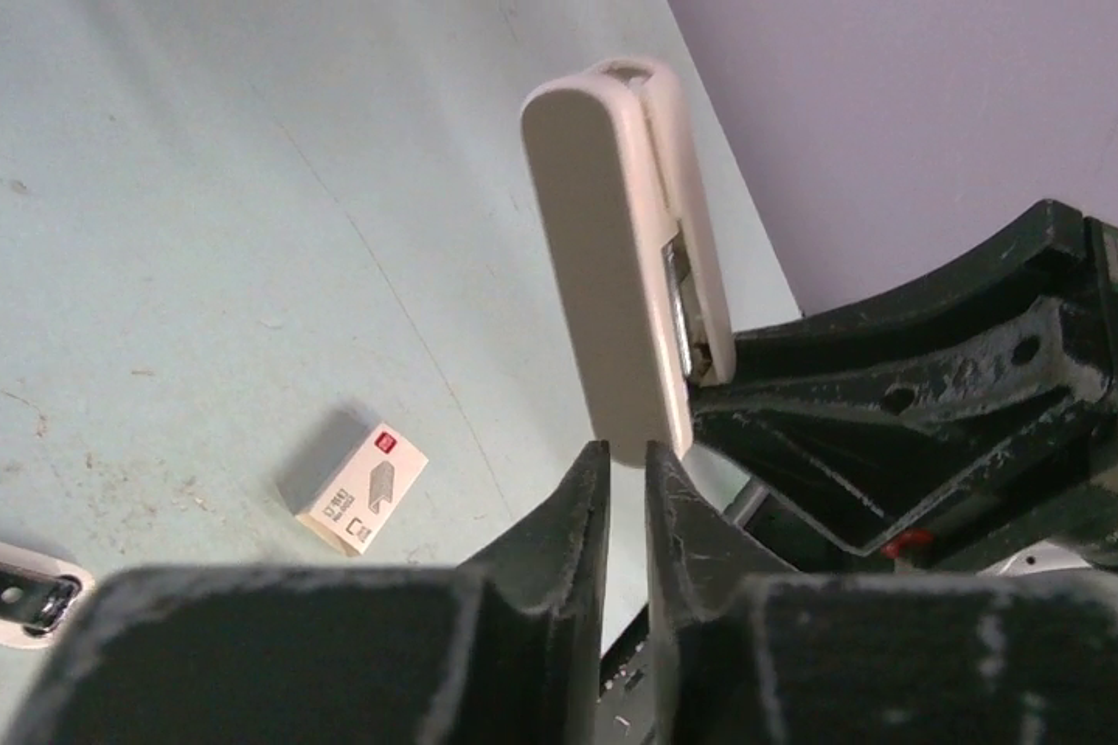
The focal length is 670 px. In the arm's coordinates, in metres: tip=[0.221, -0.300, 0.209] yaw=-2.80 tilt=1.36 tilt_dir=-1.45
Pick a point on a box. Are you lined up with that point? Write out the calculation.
Box: pixel (345, 516)
Where the gripper would land if lowered straight down: (278, 541)
Error right in the image ≈ 0.019 m
Error up in the image ≈ 0.011 m
Image right, in the arm's axes = (cos(yaw), sin(yaw)) = (cos(-2.80), sin(-2.80)) = (-0.942, -0.335)
Image up, in the arm's axes = (-sin(yaw), cos(yaw)) = (0.335, -0.942)
Move = error right * image right + error up * image up = 0.019 * (-0.942, -0.335) + 0.011 * (0.335, -0.942) = (-0.014, -0.017) m
Target = tip + move = (0.221, -0.300) + (-0.014, -0.017) = (0.207, -0.317) m
Length of the move = sqrt((-0.014)^2 + (-0.017)^2) = 0.022 m
Lined up (within 0.02 m)? 0.022 >= 0.02, so no
